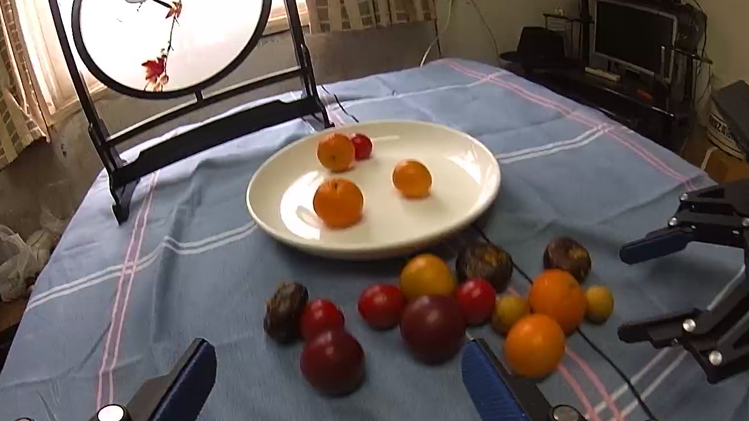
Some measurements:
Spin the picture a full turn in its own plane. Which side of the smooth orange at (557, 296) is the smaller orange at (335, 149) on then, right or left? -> Left
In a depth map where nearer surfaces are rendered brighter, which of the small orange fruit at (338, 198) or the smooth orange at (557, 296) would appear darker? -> The small orange fruit
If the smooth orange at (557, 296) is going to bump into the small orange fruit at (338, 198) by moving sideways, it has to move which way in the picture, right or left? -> Left
